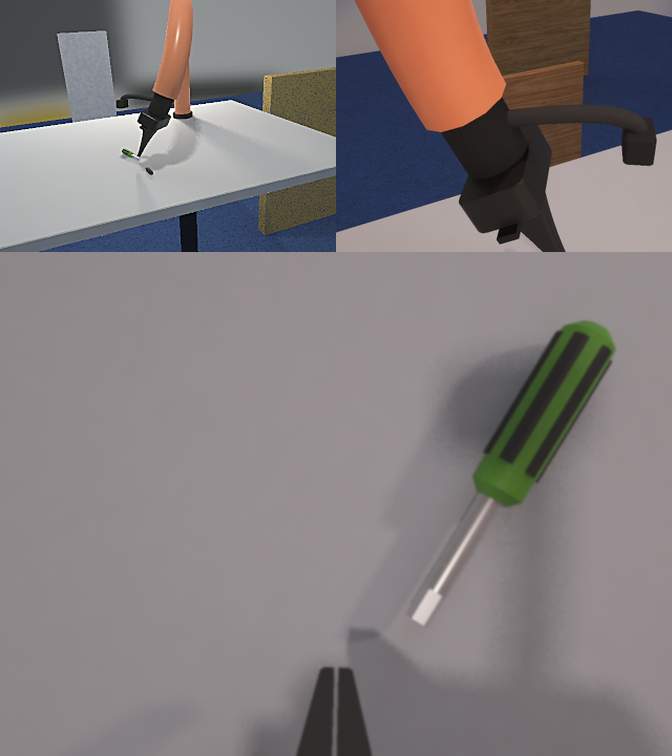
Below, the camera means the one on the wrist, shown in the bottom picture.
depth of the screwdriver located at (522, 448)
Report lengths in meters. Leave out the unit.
0.138

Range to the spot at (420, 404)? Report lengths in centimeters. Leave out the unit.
15.7

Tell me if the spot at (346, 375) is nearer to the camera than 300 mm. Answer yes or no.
yes

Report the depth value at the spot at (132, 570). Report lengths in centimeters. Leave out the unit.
17.1

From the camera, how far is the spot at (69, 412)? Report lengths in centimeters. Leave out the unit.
17.3

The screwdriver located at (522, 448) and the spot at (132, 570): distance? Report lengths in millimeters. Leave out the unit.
123

